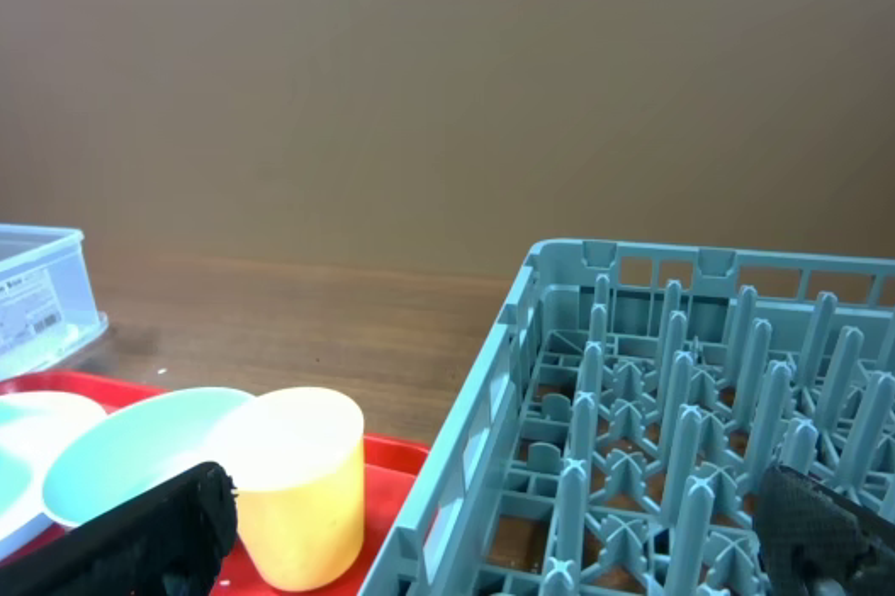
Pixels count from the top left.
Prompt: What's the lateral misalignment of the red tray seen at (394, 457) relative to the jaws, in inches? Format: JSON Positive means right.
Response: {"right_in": -2.7}

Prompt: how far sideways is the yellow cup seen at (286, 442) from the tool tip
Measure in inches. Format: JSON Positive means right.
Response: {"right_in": -4.1}

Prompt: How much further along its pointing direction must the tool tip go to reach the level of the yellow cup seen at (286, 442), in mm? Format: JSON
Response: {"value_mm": 145}

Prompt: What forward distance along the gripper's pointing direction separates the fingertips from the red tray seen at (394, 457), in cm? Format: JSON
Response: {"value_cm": 21.7}

